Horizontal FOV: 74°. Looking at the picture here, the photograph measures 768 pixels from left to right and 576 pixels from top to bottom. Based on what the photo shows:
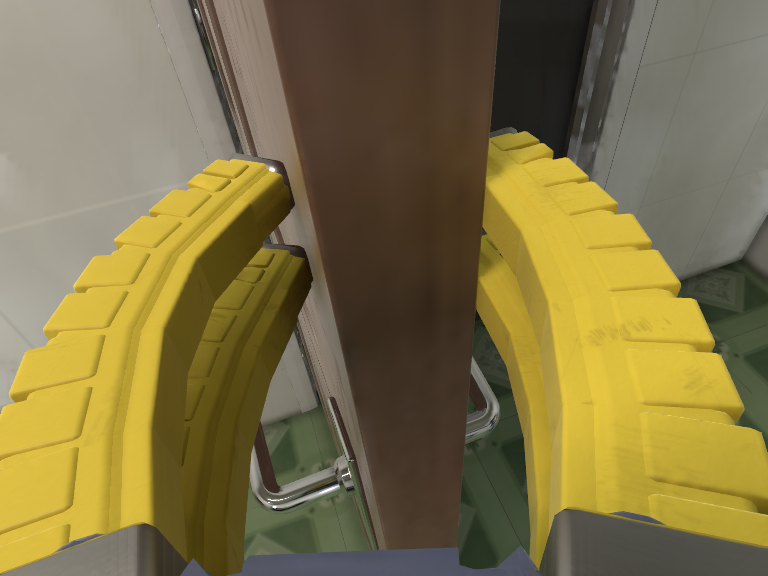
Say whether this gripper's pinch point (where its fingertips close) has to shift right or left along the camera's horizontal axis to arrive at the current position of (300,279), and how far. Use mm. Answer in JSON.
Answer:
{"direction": "left", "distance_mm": 22}

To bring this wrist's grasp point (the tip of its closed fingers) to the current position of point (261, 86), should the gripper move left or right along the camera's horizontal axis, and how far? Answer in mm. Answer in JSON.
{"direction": "left", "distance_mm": 28}

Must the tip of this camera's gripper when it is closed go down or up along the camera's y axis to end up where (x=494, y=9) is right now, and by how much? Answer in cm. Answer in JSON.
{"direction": "up", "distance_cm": 2.9}

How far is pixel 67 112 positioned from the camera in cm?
77.4

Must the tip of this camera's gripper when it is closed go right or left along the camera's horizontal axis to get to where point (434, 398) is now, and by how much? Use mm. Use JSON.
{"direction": "right", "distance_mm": 19}

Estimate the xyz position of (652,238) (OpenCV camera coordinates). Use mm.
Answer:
(801, -148, 1533)

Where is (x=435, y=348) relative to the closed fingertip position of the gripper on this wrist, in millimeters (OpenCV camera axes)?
(17, 36, 5)

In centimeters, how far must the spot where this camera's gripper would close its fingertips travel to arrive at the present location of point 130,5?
76.2

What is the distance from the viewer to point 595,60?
110.7cm

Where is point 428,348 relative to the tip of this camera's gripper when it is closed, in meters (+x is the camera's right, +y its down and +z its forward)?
(0.015, 0.036, 0.004)

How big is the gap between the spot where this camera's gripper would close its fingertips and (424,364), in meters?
0.045

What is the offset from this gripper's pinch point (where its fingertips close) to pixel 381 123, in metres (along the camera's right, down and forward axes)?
(0.001, -0.012, -0.051)

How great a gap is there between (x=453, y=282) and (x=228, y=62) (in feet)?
1.131

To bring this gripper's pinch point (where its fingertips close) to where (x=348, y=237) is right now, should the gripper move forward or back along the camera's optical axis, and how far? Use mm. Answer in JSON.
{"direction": "back", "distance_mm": 35}

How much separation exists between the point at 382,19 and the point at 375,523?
27.4 centimetres

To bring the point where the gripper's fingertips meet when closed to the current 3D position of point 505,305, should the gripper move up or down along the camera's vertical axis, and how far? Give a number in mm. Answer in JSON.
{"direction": "down", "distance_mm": 23}

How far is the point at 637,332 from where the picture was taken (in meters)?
0.077

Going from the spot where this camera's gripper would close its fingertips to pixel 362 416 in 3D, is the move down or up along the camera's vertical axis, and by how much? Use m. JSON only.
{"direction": "down", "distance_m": 0.059}

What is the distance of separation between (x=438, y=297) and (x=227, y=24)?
19.9 centimetres

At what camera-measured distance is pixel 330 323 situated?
0.147 meters
